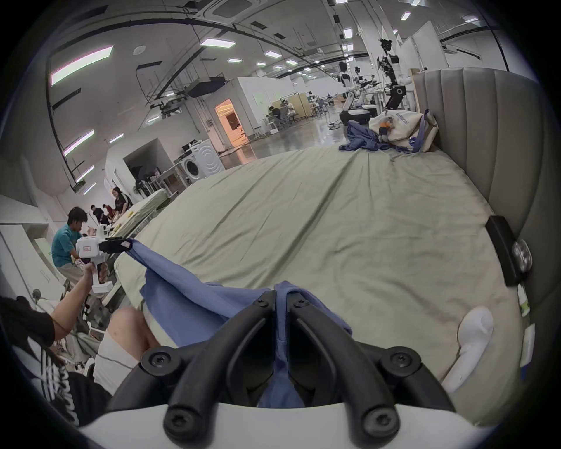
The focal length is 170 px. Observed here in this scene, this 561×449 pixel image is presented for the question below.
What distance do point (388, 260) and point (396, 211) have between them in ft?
0.47

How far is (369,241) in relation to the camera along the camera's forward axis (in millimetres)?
307

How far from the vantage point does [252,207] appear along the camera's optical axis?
0.60m

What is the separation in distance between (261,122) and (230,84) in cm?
235.5

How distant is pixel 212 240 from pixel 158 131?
8.10 m

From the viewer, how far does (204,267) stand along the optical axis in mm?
432

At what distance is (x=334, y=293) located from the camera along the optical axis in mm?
259

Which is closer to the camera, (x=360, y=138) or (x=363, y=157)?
(x=363, y=157)

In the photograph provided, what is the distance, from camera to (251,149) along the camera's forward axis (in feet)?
16.33

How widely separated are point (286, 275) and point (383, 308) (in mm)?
191

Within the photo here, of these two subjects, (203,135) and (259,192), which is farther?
(203,135)

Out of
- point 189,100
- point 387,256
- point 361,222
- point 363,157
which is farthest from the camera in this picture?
point 189,100

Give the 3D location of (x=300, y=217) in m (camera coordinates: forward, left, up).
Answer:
(0.451, -0.054, 0.021)

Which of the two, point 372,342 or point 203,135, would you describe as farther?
point 203,135

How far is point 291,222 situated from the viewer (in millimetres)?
447

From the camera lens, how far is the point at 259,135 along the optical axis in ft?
20.80

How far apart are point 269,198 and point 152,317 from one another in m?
0.56

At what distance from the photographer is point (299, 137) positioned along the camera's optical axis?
3.86 meters

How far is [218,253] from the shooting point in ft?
1.50

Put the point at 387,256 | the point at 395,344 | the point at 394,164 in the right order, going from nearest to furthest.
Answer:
the point at 395,344 → the point at 387,256 → the point at 394,164

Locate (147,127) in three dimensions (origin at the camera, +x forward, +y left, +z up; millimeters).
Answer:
(4843, 5725, 4213)

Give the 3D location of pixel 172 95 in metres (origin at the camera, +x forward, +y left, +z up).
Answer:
(4.582, 4.540, 5.454)

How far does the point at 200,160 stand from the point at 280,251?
3.18m
